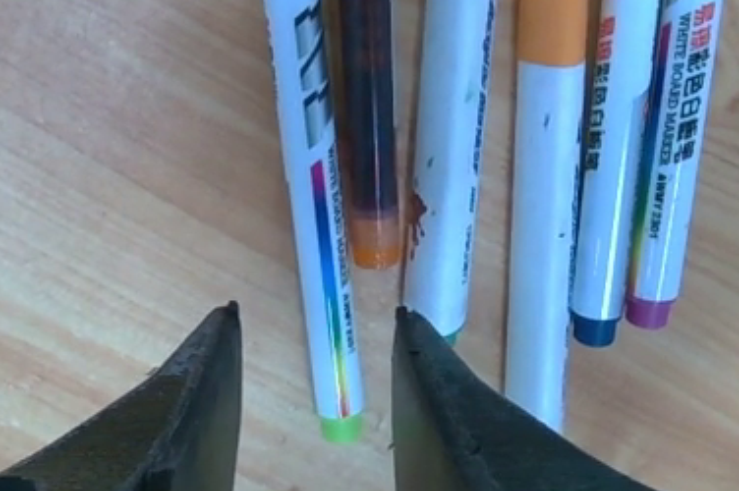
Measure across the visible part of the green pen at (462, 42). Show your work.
Physical size ≈ 1.2 cm
Edges: (424, 39), (488, 45)
Apparent size = √((488 − 424)² + (45 − 39)²) = 64 px
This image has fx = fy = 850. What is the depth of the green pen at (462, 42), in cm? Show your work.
Depth = focal length × physical size ÷ apparent size = 850 × 1.2 ÷ 64 = 15.9 cm
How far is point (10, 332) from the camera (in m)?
0.179
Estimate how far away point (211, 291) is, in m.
0.179
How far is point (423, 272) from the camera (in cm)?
17.0
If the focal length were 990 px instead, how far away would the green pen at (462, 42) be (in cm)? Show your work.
Depth = focal length × physical size ÷ apparent size = 990 × 1.2 ÷ 64 = 18.6 cm
